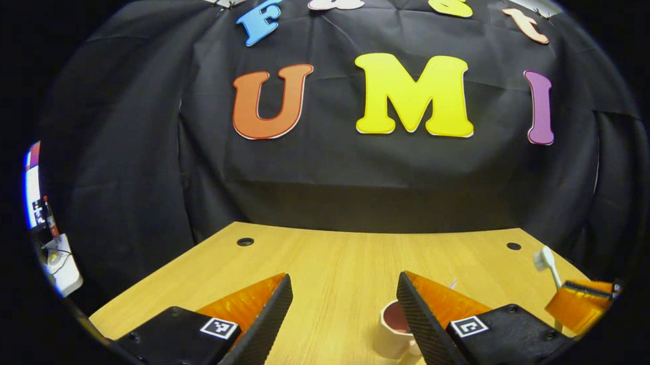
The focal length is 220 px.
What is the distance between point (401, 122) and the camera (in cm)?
55.6

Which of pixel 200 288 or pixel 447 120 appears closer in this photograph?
pixel 200 288

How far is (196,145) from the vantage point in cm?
68.9

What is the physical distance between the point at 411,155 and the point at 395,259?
32.7 centimetres

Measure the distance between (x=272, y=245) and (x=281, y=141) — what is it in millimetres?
356

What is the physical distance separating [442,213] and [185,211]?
932 millimetres

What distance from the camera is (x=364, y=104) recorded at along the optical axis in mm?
577

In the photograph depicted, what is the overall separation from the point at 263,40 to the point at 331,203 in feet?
2.50

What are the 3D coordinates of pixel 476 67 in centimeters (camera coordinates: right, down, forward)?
(46.6, -43.5, 44.8)

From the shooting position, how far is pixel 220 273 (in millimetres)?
397

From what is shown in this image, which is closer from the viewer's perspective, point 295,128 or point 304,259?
point 304,259

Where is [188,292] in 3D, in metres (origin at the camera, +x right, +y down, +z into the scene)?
(-0.289, 0.246, 0.305)

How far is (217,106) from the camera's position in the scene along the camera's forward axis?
0.67 m

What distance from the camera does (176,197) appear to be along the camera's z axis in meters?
0.67

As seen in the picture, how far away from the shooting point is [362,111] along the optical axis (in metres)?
0.58

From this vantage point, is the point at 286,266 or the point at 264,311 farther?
the point at 286,266

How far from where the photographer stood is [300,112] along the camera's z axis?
0.63 metres

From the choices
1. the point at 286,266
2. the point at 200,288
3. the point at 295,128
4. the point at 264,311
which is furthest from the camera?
the point at 295,128

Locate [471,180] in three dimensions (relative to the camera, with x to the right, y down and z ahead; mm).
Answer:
(435, -13, 520)

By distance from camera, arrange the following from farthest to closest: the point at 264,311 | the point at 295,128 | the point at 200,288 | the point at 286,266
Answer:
the point at 295,128
the point at 286,266
the point at 200,288
the point at 264,311

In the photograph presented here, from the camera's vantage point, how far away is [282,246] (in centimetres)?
54.7

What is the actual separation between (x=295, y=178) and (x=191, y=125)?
0.49 meters

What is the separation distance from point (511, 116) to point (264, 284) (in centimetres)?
77.5
